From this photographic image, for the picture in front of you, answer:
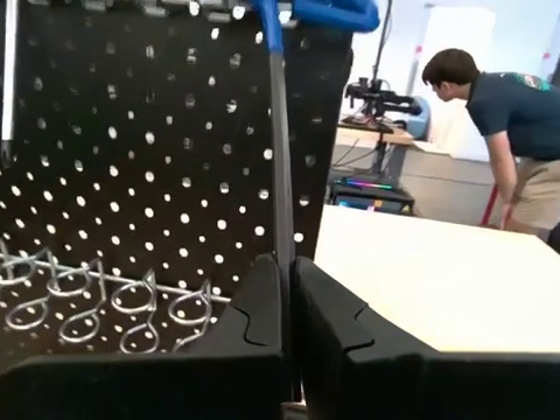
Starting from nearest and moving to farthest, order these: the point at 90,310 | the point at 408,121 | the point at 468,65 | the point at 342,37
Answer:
the point at 342,37, the point at 90,310, the point at 468,65, the point at 408,121

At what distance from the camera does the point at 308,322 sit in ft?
0.27

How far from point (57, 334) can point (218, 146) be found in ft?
0.67

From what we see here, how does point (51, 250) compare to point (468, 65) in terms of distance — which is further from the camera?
point (468, 65)

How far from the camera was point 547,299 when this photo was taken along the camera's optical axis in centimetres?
77.1

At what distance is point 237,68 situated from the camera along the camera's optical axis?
21.0 centimetres

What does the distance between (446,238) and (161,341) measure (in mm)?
888

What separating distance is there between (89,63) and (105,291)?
0.16 m

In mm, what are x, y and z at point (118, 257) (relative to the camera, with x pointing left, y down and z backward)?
(114, 33, -258)

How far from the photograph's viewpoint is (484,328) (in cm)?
64.5

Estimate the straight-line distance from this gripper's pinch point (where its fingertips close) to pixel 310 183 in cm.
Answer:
12.8

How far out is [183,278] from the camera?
257 mm

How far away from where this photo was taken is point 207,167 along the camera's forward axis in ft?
0.76

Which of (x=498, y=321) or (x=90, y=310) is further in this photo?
(x=498, y=321)

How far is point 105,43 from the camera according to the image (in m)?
0.21

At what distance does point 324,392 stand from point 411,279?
0.74 meters

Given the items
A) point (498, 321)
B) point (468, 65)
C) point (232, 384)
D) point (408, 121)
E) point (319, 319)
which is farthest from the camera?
point (408, 121)

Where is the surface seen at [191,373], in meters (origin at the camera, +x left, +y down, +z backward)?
(0.008, 0.015, -0.034)

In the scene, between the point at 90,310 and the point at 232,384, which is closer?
the point at 232,384

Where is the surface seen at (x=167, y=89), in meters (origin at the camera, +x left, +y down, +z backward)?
(0.066, -0.071, -0.217)

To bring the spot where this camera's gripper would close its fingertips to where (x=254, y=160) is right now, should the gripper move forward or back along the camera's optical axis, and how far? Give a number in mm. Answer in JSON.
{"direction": "forward", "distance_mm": 117}

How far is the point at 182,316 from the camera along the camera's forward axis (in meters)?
0.27

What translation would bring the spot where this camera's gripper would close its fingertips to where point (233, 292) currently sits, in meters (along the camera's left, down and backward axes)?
(0.035, 0.037, -0.147)

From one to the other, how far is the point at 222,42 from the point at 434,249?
842mm

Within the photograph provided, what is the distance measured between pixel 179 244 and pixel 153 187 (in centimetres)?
4.2

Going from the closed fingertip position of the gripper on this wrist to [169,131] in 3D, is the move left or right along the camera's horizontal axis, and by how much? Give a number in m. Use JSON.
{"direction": "left", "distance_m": 0.070}

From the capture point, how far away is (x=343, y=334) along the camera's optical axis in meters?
0.07
